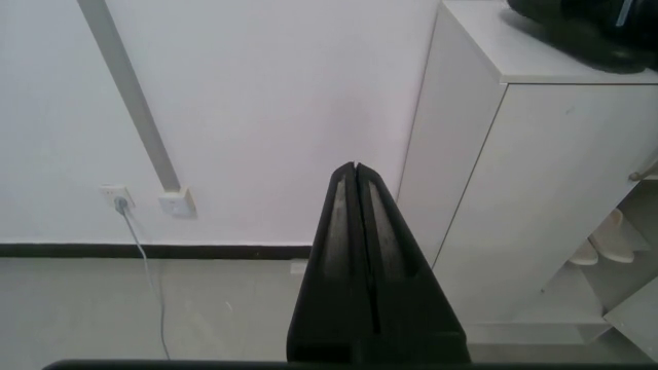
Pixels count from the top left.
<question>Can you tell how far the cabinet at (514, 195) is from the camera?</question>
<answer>17.3 inches</answer>
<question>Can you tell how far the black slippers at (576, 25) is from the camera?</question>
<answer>13.7 inches</answer>
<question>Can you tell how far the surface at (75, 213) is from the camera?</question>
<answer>34.3 inches</answer>
